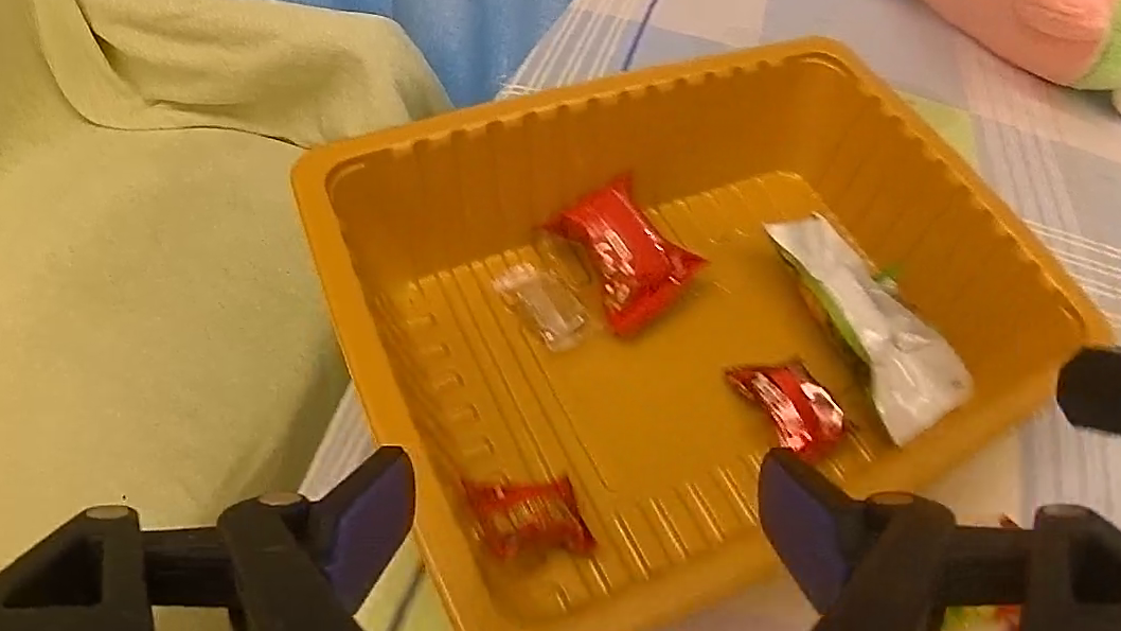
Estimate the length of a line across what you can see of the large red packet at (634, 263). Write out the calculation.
Actual span ≈ 5.9 cm
Endpoints: (585, 196), (668, 310)
Apparent span = √((668 − 585)² + (310 − 196)²) = 141 px
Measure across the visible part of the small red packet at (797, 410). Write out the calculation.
Actual span ≈ 4.4 cm
Endpoints: (761, 365), (830, 451)
Apparent span = √((830 − 761)² + (451 − 365)²) = 110 px
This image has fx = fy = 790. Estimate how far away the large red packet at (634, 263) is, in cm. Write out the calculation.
Depth = focal length × actual span / apparent span = 790 × 5.9 / 141 = 33.1 cm
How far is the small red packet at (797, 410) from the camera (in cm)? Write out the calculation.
Depth = focal length × actual span / apparent span = 790 × 4.4 / 110 = 31.6 cm
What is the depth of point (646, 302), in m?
0.327
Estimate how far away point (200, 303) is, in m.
0.741
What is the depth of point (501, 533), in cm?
24.2
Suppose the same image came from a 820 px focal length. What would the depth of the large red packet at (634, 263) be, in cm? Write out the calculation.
Depth = focal length × actual span / apparent span = 820 × 5.9 / 141 = 34.3 cm
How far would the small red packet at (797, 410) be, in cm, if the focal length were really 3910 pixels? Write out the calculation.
Depth = focal length × actual span / apparent span = 3910 × 4.4 / 110 = 156.4 cm
